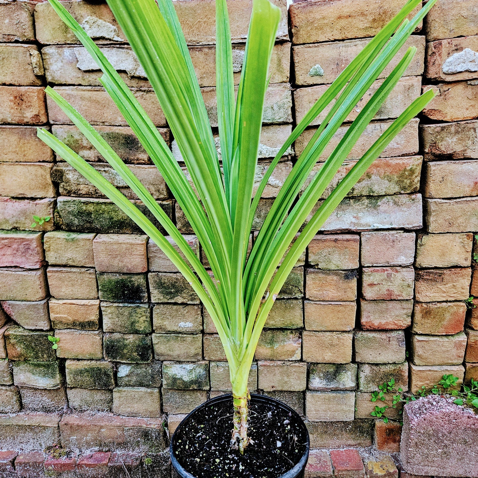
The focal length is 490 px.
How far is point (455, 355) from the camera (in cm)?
86.6
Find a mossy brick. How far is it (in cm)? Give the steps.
Pixel: (103, 216)
Edge pixels: (56, 213), (170, 217)
Span in pixels = √((170 − 56)² + (217 − 213)²) = 114 px
Physical span ≈ 20.3 cm
Depth = focal length × physical span ÷ span in pixels = 490 × 20.3 ÷ 114 = 87.3 cm
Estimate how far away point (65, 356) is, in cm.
91.8
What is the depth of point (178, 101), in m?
0.50
